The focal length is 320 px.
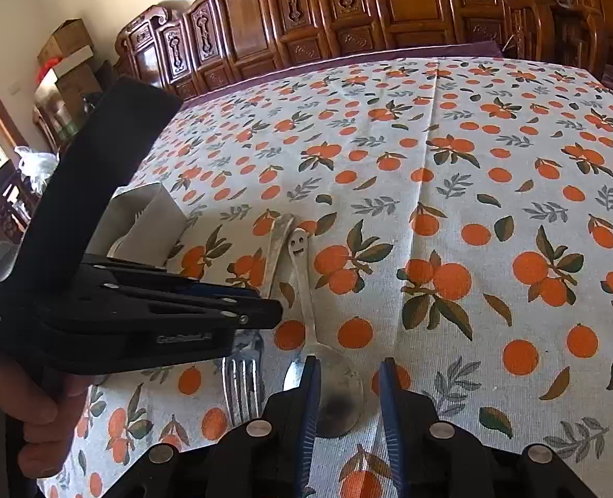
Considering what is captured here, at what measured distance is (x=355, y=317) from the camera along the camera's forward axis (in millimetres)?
193

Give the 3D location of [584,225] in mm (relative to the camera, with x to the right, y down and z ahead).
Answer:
(203, -25, 174)

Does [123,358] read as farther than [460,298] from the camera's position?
No

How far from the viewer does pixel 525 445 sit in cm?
10.7

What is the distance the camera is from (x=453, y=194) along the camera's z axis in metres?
0.237

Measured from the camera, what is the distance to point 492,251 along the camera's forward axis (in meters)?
0.189

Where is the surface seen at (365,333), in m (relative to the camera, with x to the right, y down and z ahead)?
(0.034, 0.049, 0.183)

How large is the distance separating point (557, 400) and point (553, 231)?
124 millimetres

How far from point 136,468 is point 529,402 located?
16.9cm

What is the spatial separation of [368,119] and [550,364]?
1.092 ft

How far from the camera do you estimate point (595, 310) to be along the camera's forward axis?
13.3 centimetres

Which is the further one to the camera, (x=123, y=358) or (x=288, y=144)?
(x=288, y=144)

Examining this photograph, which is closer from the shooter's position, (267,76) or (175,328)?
(175,328)

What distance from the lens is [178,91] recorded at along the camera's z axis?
154.1 cm

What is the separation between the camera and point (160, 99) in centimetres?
10.1

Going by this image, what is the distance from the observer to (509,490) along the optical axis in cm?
5.1

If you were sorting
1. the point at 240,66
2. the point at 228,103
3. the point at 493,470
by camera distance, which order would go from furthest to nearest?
the point at 240,66 > the point at 228,103 > the point at 493,470

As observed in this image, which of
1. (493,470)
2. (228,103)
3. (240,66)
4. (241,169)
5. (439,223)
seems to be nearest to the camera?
(493,470)

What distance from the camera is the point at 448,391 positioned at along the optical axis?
0.142 m

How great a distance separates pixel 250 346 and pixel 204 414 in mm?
56

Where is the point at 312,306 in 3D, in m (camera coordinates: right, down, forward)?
(0.004, 0.037, 0.210)

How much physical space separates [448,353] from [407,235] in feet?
0.311
